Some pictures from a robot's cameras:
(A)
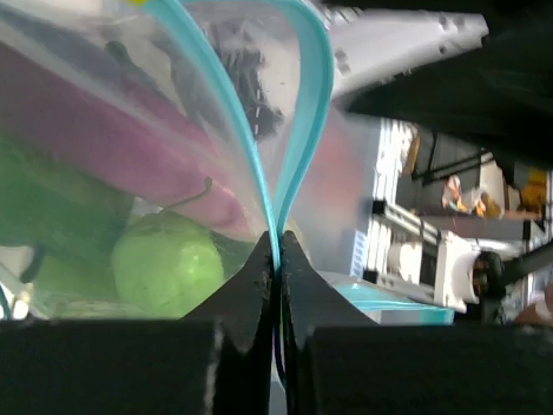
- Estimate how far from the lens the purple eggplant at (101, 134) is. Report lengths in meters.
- Roughly 0.178 metres from the viewpoint.
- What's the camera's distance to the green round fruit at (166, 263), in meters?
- The depth is 0.185 metres.
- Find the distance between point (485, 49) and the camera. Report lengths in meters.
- I'd estimate 0.112 metres.
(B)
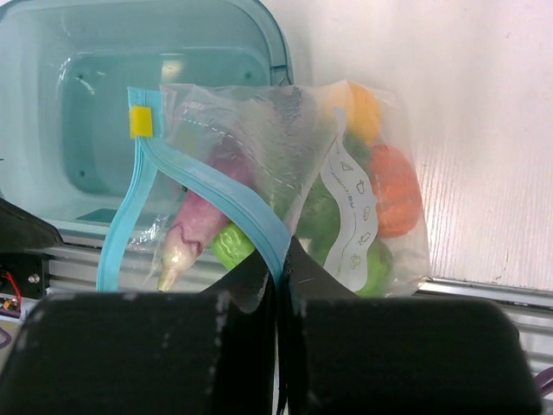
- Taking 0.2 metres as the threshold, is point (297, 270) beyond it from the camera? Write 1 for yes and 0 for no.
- 0
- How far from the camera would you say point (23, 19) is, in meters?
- Point (23, 19) sits about 0.382 metres away.
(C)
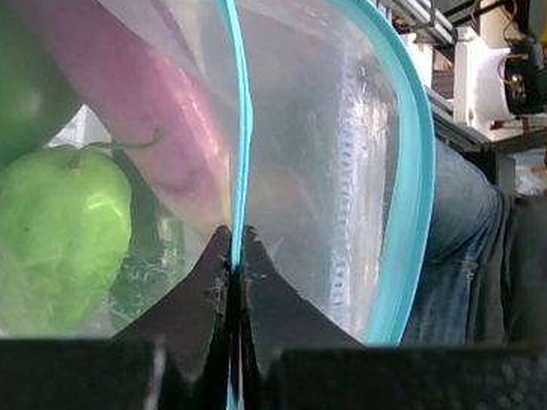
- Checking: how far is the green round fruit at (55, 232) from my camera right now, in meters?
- 0.176 metres or so.
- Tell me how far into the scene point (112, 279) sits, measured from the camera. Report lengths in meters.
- Depth: 0.182 metres.
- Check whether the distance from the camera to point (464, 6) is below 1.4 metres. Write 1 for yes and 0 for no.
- 0
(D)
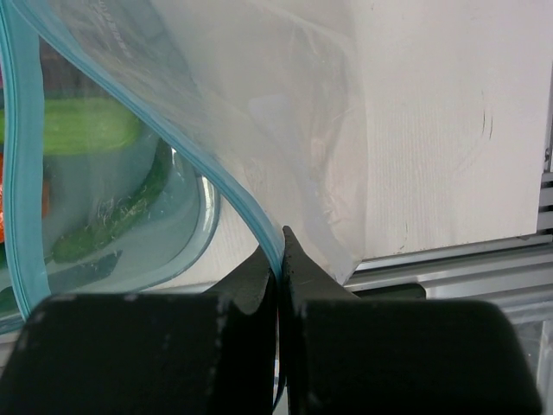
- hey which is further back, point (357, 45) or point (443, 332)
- It would be point (357, 45).
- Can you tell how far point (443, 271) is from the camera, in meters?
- About 0.396 metres.
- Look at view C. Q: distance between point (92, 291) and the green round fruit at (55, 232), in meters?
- Roughly 0.022 metres in a straight line.
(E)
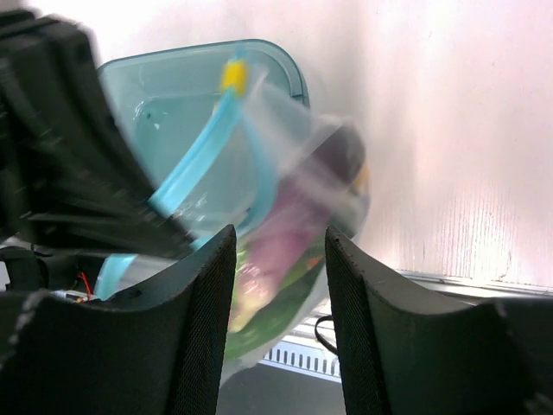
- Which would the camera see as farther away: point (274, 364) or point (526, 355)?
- Point (274, 364) lies farther out.
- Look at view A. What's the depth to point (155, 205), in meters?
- 0.184 metres, roughly.
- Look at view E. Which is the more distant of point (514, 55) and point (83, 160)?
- Point (514, 55) is farther.
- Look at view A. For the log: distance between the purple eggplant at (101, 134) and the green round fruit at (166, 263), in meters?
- It comes to 0.057 metres.
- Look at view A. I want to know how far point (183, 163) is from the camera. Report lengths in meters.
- 0.176 metres or so.
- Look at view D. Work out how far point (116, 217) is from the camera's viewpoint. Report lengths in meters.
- The camera is 0.346 metres from point (116, 217).
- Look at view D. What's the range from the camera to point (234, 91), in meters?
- About 0.327 metres from the camera.
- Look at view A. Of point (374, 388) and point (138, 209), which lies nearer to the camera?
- Point (374, 388) sits closer.
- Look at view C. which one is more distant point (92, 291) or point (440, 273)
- That would be point (440, 273).
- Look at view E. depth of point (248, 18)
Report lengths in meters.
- Looks like 0.526 metres.
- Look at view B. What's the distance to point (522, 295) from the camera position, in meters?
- 0.347 metres or so.
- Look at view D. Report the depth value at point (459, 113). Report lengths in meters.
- Approximately 0.349 metres.
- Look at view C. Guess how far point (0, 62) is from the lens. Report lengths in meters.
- I'd estimate 0.167 metres.
